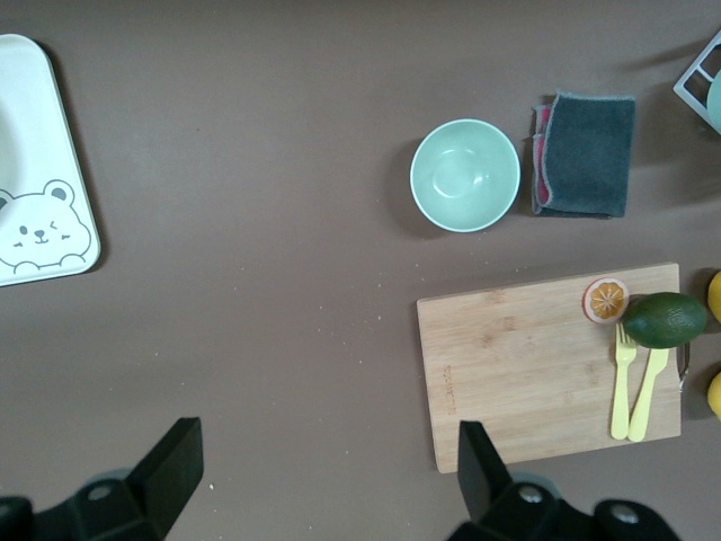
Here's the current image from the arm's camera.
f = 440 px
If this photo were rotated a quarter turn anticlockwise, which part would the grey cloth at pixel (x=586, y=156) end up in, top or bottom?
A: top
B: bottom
A
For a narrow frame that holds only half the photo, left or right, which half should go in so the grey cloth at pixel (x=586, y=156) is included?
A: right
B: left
A
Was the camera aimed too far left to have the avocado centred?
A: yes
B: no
A
